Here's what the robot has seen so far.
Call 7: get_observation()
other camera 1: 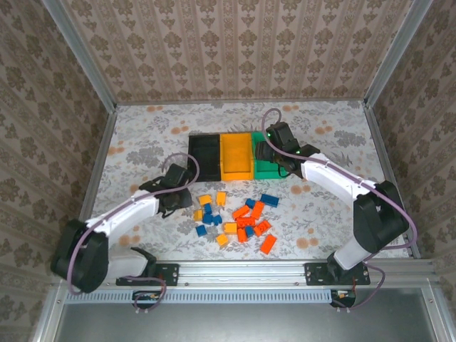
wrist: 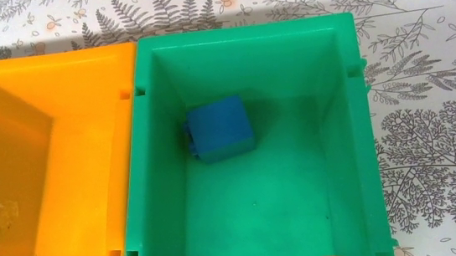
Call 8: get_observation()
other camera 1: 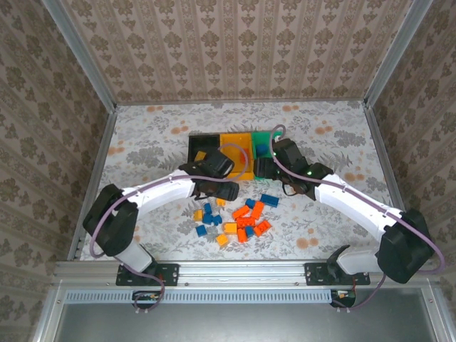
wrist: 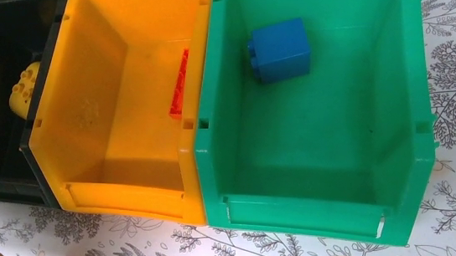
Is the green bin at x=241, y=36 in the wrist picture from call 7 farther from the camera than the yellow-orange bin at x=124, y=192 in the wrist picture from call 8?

no

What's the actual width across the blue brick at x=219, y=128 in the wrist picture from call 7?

41 millimeters

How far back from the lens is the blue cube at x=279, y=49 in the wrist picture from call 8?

240 millimeters

